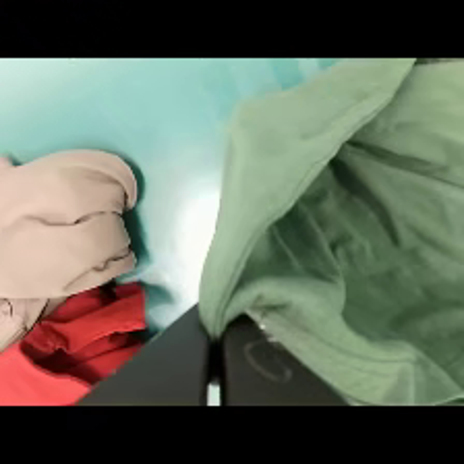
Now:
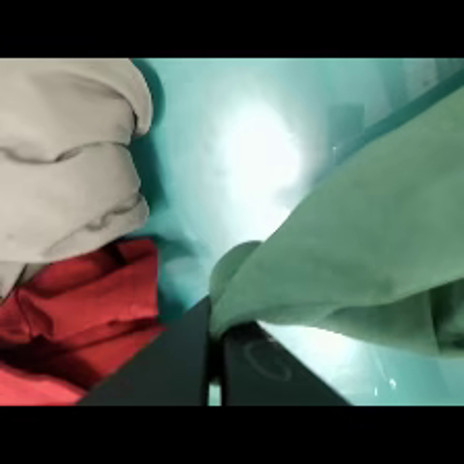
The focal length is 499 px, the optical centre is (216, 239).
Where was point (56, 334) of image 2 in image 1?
[72, 348]
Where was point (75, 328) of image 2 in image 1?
[86, 342]
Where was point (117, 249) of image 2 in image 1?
[111, 291]
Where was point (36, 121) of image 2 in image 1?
[61, 199]
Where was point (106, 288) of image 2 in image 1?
[108, 313]
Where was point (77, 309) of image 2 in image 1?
[87, 328]
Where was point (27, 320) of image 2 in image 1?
[51, 338]
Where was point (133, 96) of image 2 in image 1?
[125, 181]
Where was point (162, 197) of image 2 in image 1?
[145, 253]
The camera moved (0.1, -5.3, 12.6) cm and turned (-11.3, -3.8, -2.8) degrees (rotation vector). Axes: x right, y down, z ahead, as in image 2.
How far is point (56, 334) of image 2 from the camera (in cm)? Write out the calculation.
Same point in image 1: (72, 348)
Lens distortion: small
Corrected for the turn = (72, 348) rotated by (11.3, 3.8, 2.8) degrees = (107, 241)
Shift in y = 241 - 334 = -93 px
Pixels from centre = 241 - 239 = 2 px
Depth = (focal length * move down - pixels from centre * move ahead) / shift = (499 * (-5.3) - 2 * 12.6) / (-93) = (-2644.7 - 25.2) / (-93) = -2669.9 / (-93) = 28.7 cm
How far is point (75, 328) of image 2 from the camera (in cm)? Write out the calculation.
Same point in image 1: (86, 342)
Lens distortion: small
Corrected for the turn = (86, 342) rotated by (11.3, 3.8, 2.8) degrees = (121, 236)
Shift in y = 236 - 328 = -92 px
Pixels from centre = 236 - 239 = -3 px
Depth = (focal length * move down - pixels from centre * move ahead) / shift = (499 * (-5.3) - (-3) * 12.6) / (-92) = (-2644.7 - (-37.8)) / (-92) = -2606.9 / (-92) = 28.3 cm
